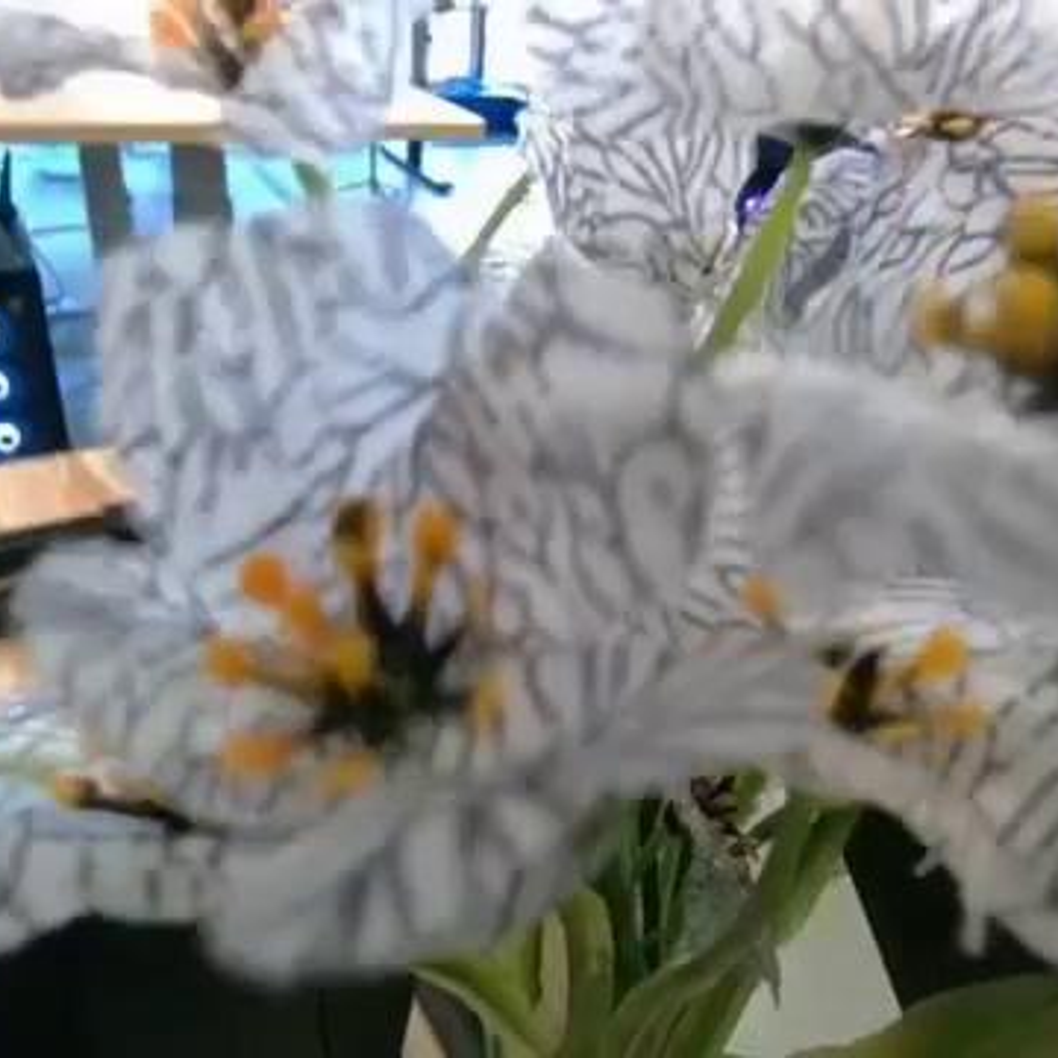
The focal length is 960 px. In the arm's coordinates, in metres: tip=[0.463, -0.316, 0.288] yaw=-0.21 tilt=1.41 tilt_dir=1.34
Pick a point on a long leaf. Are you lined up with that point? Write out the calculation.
Long leaf: pixel (988, 1009)
Where the gripper would land if lowered vertically: below the picture
Offset right in the picture ≈ 0.022 m
Offset up in the picture ≈ -0.041 m (as if seen from straight overhead; perspective puts the point's pixel above the landing spot)
Picture right, in the arm's axes = (cos(yaw), sin(yaw)) = (cos(-0.21), sin(-0.21)) = (0.978, -0.208)
Picture up, in the arm's axes = (-sin(yaw), cos(yaw)) = (0.208, 0.978)
Move = offset right · picture right + offset up · picture up = 0.022 · (0.978, -0.208) + (-0.041) · (0.208, 0.978) = (0.013, -0.045) m
Target = tip + move = (0.463, -0.316) + (0.013, -0.045) = (0.476, -0.361) m
Distance to move = √(0.013² + (-0.045)²) = 0.047 m
Lined up (within 0.02 m)? 0.047 ≥ 0.02, so no
